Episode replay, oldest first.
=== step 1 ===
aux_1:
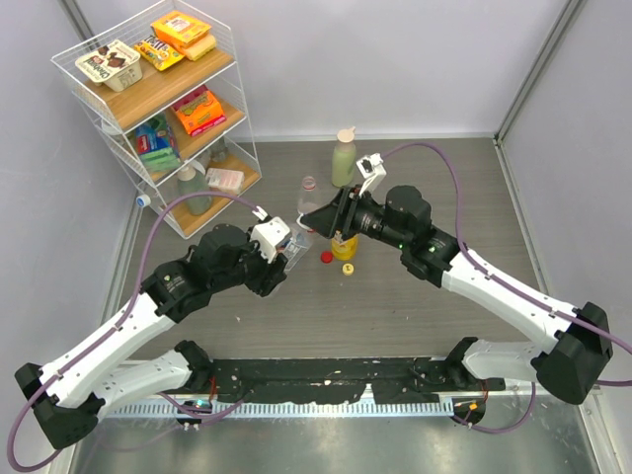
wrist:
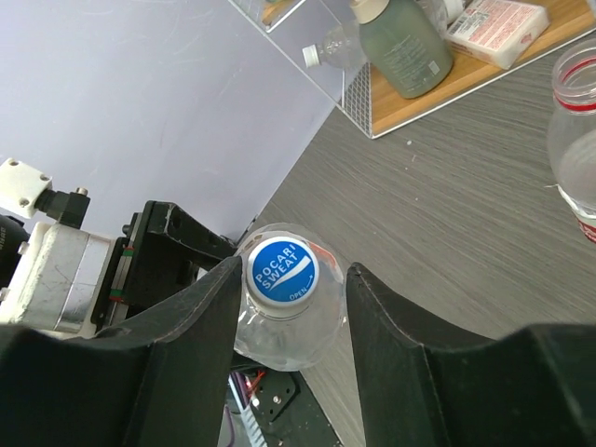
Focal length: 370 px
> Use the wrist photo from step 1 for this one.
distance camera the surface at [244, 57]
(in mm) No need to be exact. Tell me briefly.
Close to 645 mm.
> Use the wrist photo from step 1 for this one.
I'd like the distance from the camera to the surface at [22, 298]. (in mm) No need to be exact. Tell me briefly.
Close to 139 mm.
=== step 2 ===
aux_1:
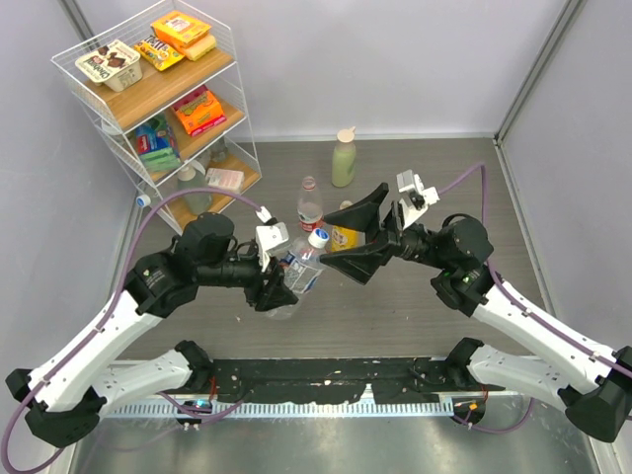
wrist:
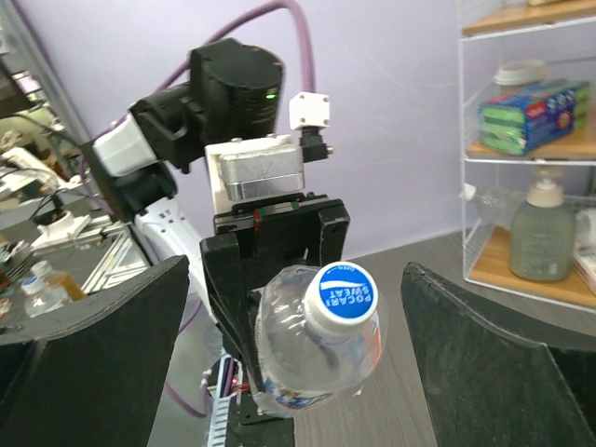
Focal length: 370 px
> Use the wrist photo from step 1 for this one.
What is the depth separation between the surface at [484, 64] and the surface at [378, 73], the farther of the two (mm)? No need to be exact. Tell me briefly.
Just about 146 mm.
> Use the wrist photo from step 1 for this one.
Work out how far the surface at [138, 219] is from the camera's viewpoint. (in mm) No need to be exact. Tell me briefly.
Approximately 217 mm.
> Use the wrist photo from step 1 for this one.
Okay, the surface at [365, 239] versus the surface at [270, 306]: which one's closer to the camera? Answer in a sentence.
The surface at [270, 306] is the nearer one.
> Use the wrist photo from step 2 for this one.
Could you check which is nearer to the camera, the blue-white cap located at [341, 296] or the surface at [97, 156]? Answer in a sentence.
The blue-white cap located at [341, 296] sits closer.
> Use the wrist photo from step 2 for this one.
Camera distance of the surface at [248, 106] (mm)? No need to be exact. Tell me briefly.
About 244 mm.
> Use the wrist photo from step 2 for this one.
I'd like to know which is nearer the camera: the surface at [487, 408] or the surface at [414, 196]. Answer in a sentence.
It looks like the surface at [487, 408] is nearer.
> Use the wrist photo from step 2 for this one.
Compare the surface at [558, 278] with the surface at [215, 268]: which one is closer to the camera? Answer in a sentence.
The surface at [215, 268] is in front.
